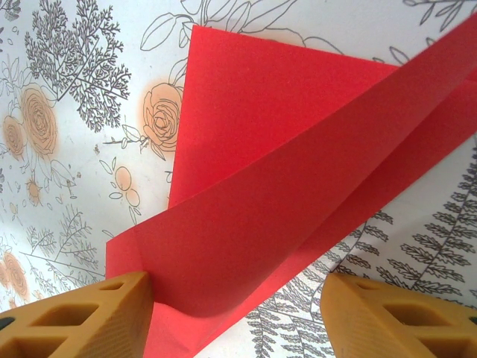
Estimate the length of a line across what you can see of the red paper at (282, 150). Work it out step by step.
True span ≈ 7.8 cm
Endpoints: (192, 35), (347, 233)
Span in pixels = √((347 - 192)² + (233 - 35)²) = 251 px
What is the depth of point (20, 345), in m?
0.06
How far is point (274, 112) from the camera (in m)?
0.08
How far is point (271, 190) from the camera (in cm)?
7.9
